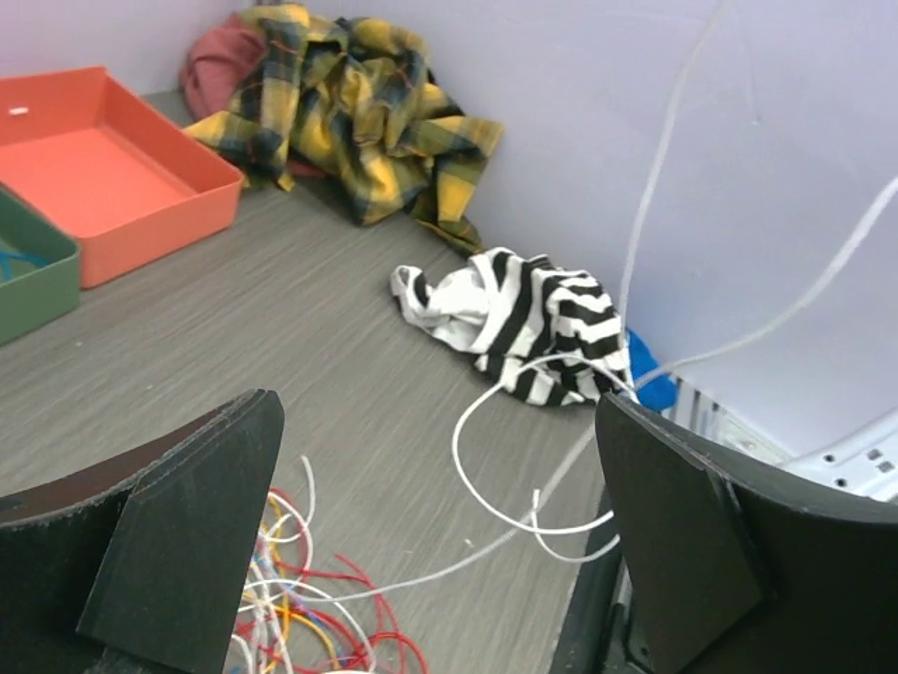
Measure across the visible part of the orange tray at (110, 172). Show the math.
Physical size ≈ 20.9 cm
Edge pixels: (40, 74), (176, 249)
Size in pixels = √((176 - 40)² + (249 - 74)²) = 222 px
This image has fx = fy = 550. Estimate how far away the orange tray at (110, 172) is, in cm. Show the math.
Distance from the camera = focal length · physical size / size in pixels = 550 · 20.9 / 222 = 51.8 cm
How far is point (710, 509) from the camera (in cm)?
8.6
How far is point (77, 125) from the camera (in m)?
0.569
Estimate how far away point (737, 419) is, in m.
0.738
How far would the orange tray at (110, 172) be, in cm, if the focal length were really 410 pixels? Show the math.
Distance from the camera = focal length · physical size / size in pixels = 410 · 20.9 / 222 = 38.6 cm
